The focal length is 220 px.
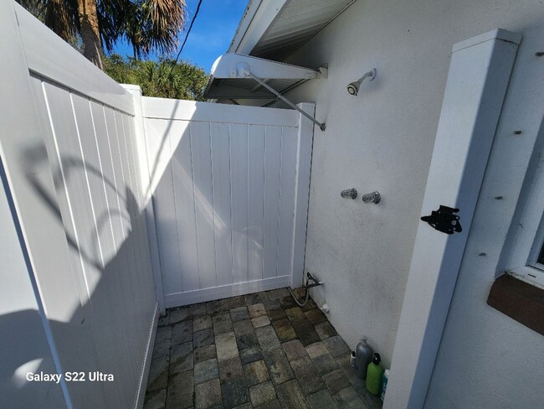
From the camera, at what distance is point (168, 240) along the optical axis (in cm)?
208

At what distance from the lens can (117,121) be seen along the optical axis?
130 centimetres

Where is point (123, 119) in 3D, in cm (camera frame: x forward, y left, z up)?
(144, 97, 55)

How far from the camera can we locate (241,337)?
1905mm

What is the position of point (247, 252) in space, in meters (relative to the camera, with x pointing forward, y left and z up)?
(2.40, 0.27, -0.52)

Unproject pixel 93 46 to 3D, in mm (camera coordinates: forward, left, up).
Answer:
(3326, 2698, 2382)

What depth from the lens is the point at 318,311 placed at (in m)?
2.23

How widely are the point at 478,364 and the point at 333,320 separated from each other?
1.19m

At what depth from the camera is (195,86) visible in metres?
9.87

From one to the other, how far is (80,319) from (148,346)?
1208mm

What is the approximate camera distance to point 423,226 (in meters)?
1.03

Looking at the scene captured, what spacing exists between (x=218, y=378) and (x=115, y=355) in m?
0.85

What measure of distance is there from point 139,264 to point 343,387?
1681mm

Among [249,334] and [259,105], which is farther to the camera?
[259,105]

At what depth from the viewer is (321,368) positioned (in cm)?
166

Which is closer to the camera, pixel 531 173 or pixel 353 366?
pixel 531 173

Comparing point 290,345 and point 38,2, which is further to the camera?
point 38,2

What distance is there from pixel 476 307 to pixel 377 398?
1.02 m

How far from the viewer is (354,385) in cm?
155

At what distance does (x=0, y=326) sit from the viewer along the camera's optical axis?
49cm

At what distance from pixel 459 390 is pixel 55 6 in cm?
608

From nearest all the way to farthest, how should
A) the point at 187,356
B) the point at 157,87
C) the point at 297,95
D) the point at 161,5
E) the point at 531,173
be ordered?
the point at 531,173
the point at 187,356
the point at 297,95
the point at 161,5
the point at 157,87

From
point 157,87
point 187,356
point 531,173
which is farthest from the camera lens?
point 157,87
